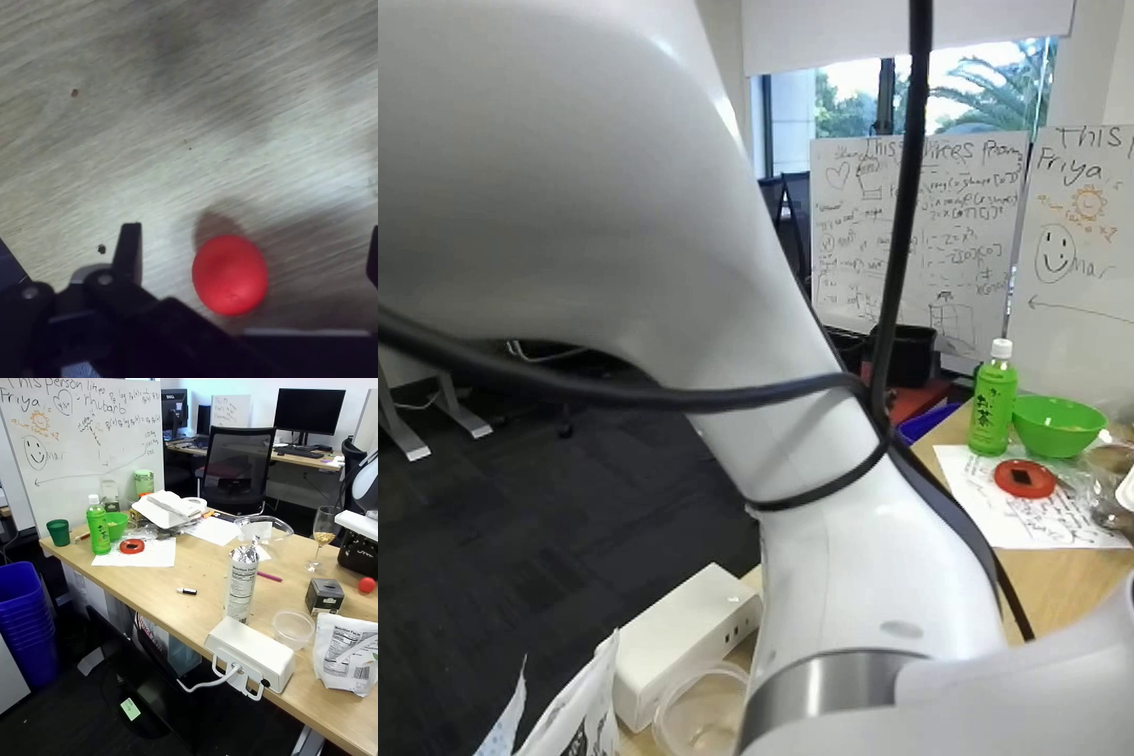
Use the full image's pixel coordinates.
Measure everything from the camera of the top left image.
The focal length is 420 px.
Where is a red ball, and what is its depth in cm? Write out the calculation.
Pixel: (230, 274)
Opposite edges: (230, 234), (230, 316)
Size in pixels = 316 - 234 = 82 px
True size: about 4.1 cm
Depth = focal length * true size / size in pixels = 420 * 4.1 / 82 = 21.0 cm
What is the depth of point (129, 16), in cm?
20.1
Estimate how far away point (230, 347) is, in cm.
8.2
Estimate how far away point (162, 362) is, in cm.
9.0
